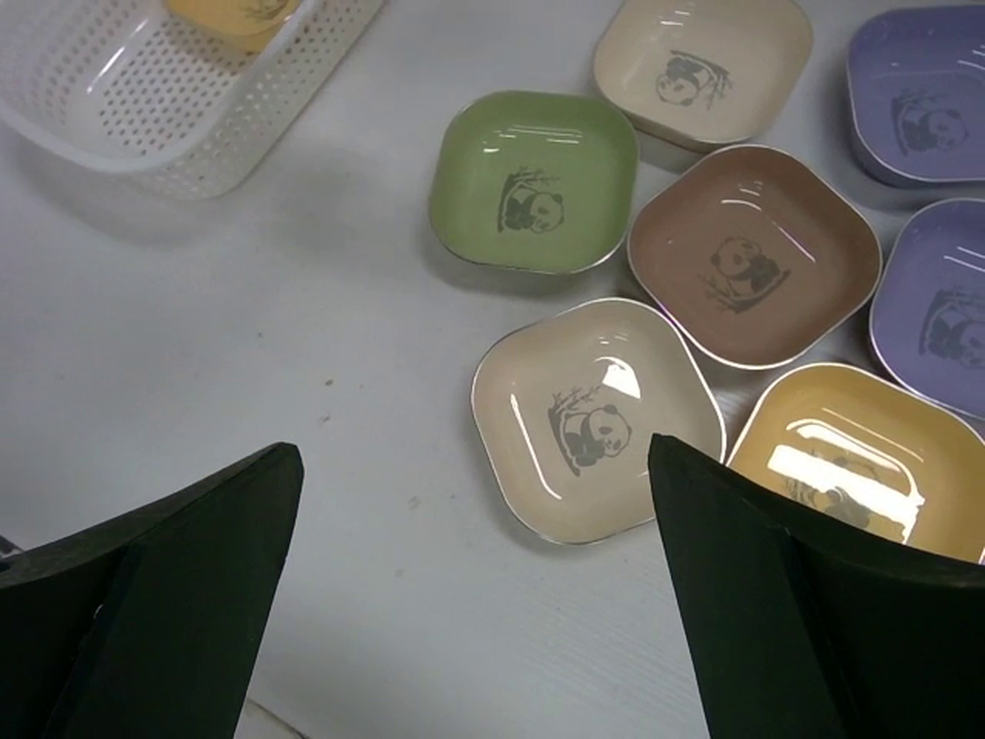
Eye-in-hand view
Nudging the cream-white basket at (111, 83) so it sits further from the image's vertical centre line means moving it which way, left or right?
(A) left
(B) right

A

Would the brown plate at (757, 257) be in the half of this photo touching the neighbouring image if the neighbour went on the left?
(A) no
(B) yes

A

